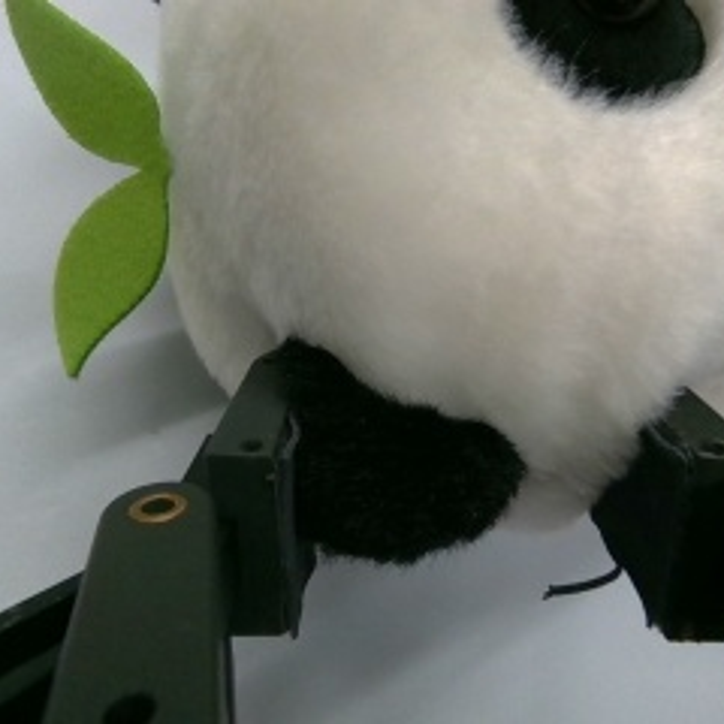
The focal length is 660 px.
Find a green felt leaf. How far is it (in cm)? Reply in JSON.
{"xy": [116, 242], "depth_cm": 9.6}
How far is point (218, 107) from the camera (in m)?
0.082
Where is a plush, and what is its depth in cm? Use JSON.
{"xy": [544, 209], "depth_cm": 7.1}
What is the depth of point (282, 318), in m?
0.090
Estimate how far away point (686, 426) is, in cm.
7.3
